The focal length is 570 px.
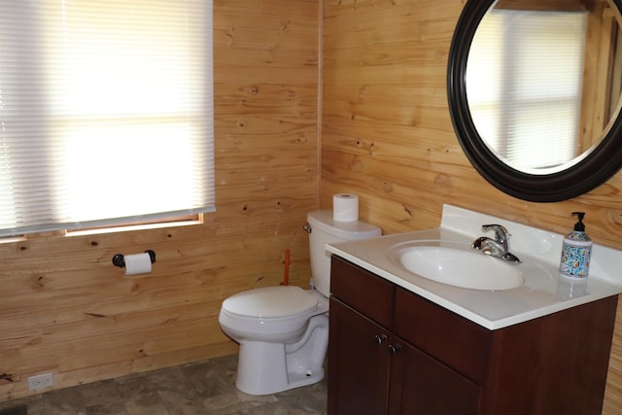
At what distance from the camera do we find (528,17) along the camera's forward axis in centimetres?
192

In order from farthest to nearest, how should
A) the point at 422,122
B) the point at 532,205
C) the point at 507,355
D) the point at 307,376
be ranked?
the point at 307,376, the point at 422,122, the point at 532,205, the point at 507,355

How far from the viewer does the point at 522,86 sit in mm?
1964

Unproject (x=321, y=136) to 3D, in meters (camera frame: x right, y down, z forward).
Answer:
(0.06, -0.40, 3.18)

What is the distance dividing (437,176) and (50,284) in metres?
1.84

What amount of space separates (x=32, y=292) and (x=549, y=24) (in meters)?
2.42

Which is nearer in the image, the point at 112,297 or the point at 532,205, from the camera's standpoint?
the point at 532,205

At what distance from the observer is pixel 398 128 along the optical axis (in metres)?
2.55

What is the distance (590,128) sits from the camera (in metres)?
1.73

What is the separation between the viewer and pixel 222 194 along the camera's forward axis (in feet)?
9.78

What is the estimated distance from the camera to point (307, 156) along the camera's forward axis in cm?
319

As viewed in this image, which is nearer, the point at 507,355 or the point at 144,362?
the point at 507,355

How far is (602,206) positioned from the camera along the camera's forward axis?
1744mm

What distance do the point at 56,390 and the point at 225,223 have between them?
3.77ft

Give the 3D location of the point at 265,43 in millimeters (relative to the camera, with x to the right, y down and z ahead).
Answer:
(-234, -851, 2949)

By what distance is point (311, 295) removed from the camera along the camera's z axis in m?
2.83

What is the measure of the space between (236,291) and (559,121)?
1899 millimetres

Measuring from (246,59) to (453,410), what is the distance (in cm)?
199

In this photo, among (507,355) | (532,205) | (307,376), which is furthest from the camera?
(307,376)

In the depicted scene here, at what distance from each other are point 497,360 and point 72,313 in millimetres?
2047

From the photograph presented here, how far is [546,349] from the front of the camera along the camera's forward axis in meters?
1.62

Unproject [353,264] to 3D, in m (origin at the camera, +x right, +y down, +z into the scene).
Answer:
(0.15, 0.20, 2.03)

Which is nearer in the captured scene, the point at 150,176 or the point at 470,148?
the point at 470,148
